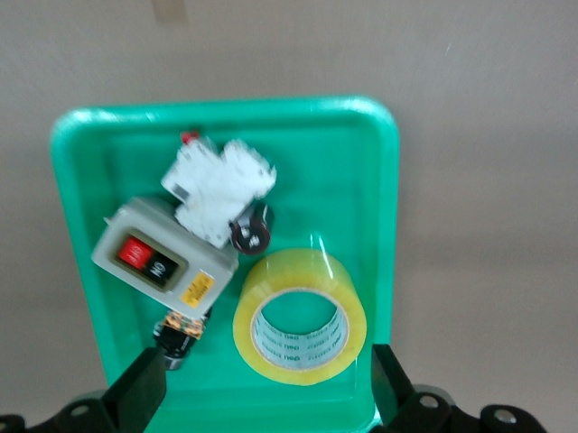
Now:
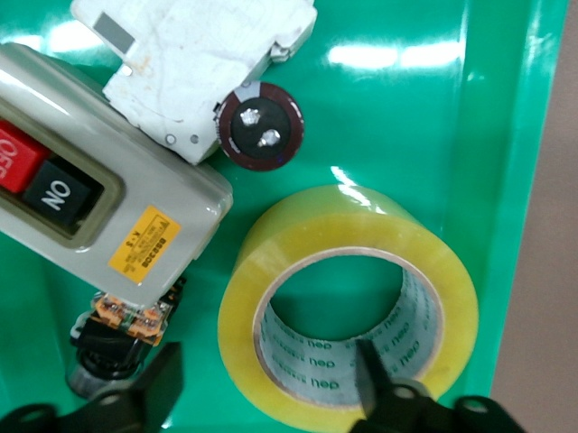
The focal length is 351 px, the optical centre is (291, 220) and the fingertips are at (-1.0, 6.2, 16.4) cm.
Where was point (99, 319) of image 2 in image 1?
[169, 325]
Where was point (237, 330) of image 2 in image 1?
[243, 330]
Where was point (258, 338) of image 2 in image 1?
[253, 334]
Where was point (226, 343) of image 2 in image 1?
[237, 337]
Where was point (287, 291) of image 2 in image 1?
[271, 307]
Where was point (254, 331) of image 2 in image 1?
[251, 330]
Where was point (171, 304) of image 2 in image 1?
[207, 316]
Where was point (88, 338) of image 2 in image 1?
[163, 336]
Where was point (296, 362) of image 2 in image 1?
[276, 346]
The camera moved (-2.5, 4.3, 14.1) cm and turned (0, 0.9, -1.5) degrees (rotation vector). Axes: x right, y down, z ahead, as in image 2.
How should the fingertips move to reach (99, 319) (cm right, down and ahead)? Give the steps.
Same point in image 1: (169, 325)
Lens distortion: small
Corrected for the turn = (169, 325) rotated by (0, -0.9, 1.5) degrees = (160, 322)
Shift in x = 160 - 99 = 61 px
Pixels from centre = 160 - 291 = -131 px
Depth = (focal length · move right - pixels from centre · move ahead) / shift = (351 · (-2.5) - (-131) · 14.1) / 61 = (-877.5 - (-1847.1)) / 61 = 969.6 / 61 = 15.9 cm
Right of the camera ≈ -8.8 cm
Down from the camera ≈ 4.6 cm
Offset = (right, down, depth) - fingertips = (-8.8, 4.6, 15.9) - (-1.0, 6.2, 16.4) = (-7.8, -1.6, -0.5) cm
Is that point where the fingertips would close? no
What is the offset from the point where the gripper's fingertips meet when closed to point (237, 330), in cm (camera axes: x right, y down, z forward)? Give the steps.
Same point in image 1: (243, 330)
Lens distortion: small
Corrected for the turn = (243, 330) rotated by (0, -0.9, 1.5) degrees = (234, 329)
Shift in x = 234 - 237 = -3 px, too small to triangulate
Estimated depth ≈ 14.5 cm
Right of the camera = (x - centre x) · depth / focal length = (237 - 291) · 14.5 / 351 = -2.2 cm
Down from the camera = (y - centre y) · depth / focal length = (330 - 220) · 14.5 / 351 = 4.5 cm
Offset = (right, down, depth) - fingertips = (-2.2, 4.5, 14.5) - (-1.0, 6.2, 16.4) = (-1.2, -1.7, -1.9) cm
Is that point where the fingertips would close? no
